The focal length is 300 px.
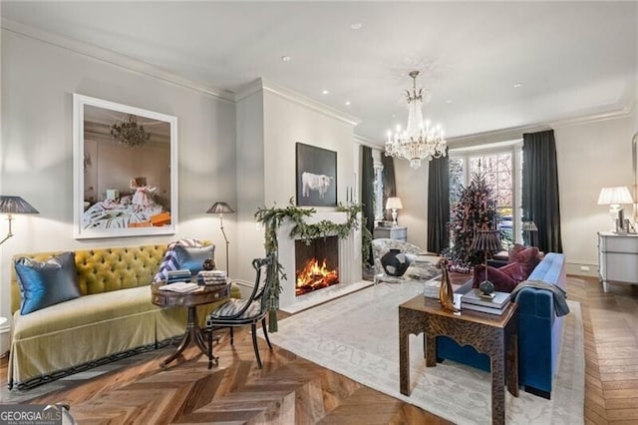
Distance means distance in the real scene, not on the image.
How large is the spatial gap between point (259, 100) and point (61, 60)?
2228 millimetres

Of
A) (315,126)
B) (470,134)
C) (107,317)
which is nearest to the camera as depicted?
(107,317)

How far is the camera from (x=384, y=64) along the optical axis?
12.5ft

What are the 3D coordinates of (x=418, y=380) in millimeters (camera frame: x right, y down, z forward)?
(806, 1364, 2467)

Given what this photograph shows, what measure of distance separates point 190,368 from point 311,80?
3.78m

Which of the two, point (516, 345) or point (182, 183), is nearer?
point (516, 345)

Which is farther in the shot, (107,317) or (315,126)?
(315,126)

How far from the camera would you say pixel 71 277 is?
9.86ft

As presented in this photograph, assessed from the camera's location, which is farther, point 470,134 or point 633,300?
point 470,134

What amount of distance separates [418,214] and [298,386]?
663 centimetres

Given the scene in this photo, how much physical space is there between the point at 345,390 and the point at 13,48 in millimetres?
4423

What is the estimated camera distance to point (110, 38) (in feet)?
10.7

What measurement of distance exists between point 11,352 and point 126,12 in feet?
10.1

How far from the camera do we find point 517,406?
2.14m

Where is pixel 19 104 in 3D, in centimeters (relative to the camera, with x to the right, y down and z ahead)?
(-295, -106, 299)

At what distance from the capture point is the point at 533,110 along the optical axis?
5.55 meters

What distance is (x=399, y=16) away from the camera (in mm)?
2881

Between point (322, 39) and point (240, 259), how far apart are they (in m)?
3.24

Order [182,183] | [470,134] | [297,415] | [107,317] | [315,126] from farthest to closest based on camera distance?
[470,134]
[315,126]
[182,183]
[107,317]
[297,415]

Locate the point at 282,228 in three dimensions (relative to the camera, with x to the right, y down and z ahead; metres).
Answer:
(-0.53, 0.24, 4.44)

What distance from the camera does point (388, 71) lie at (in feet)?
13.1

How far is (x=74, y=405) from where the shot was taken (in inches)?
87.9

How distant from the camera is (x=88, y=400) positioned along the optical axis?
7.51 ft
